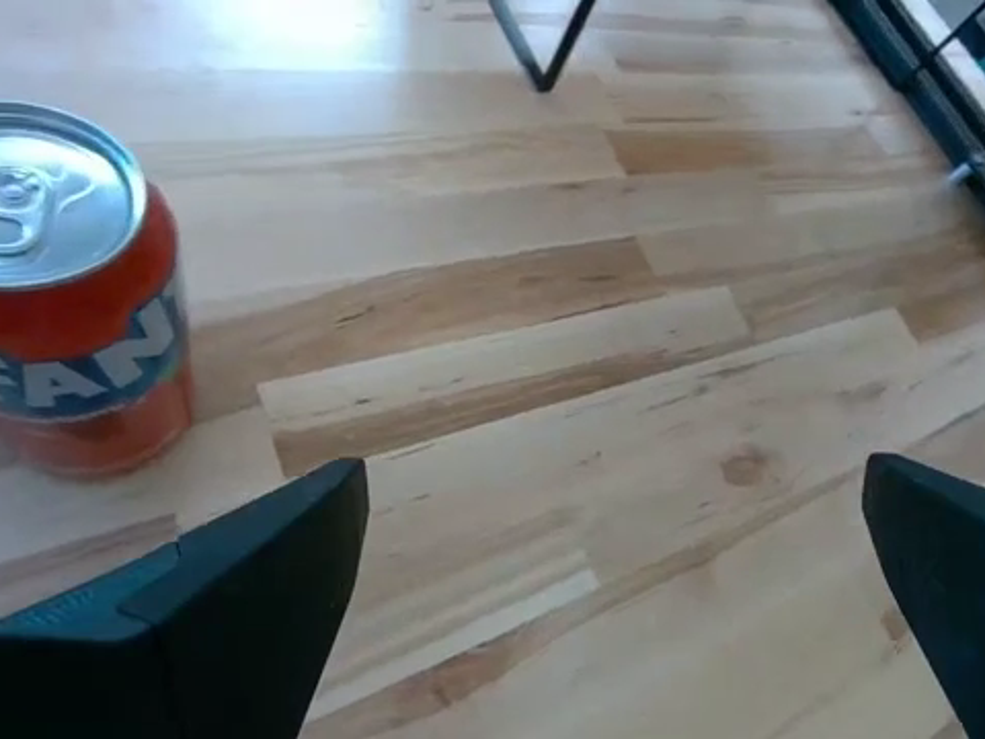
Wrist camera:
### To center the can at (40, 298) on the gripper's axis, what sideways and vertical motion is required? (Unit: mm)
129 millimeters left; 21 millimeters up

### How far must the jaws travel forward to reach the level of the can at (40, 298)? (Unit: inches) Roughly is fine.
2 inches

